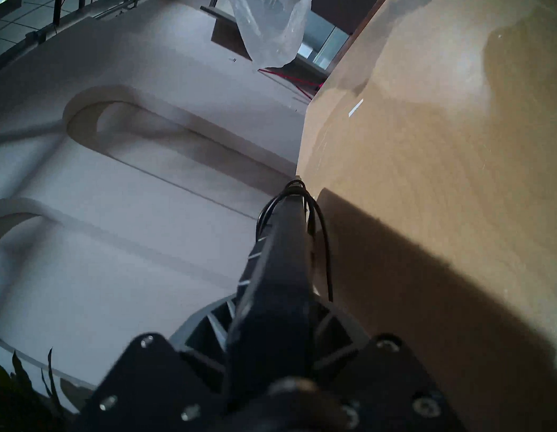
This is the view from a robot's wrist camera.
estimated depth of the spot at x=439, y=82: 0.30 meters
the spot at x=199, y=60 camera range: 2.96 meters
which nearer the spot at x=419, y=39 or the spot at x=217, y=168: The spot at x=419, y=39
